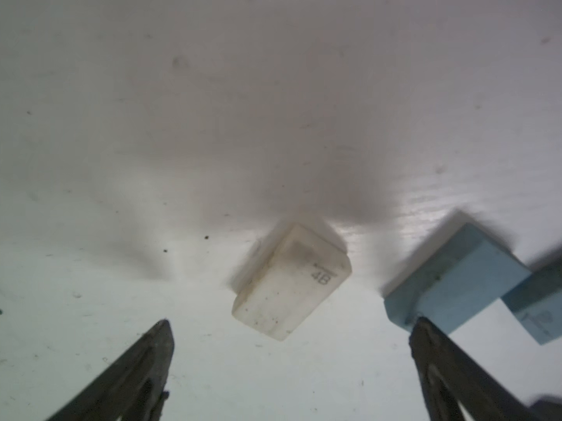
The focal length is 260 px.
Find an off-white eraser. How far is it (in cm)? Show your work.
Location: (305, 269)
Edge pixels: (263, 264), (317, 306)
Apparent size = sqrt((317 - 263)^2 + (306 - 264)^2) = 68 px
Actual size: about 2.6 cm
Depth = focal length * actual size / apparent size = 260 * 2.6 / 68 = 9.9 cm
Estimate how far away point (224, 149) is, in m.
0.082
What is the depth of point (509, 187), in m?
0.083
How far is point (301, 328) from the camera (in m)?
0.118
